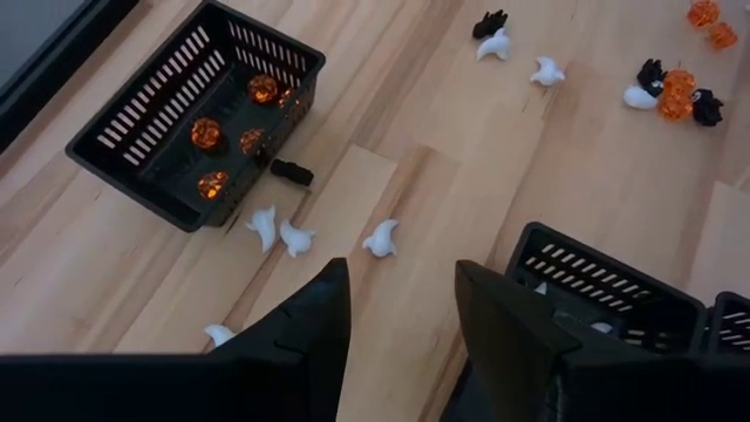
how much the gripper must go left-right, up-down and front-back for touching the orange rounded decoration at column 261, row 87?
left 4.2 in / up 1.9 in / forward 9.2 in
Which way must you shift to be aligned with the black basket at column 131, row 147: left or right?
left
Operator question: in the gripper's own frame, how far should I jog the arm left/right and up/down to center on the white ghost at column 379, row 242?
left 0.4 in / down 2.3 in
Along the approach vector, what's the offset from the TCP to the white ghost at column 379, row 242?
6.1 in
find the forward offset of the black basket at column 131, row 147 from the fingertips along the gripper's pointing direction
7.4 in
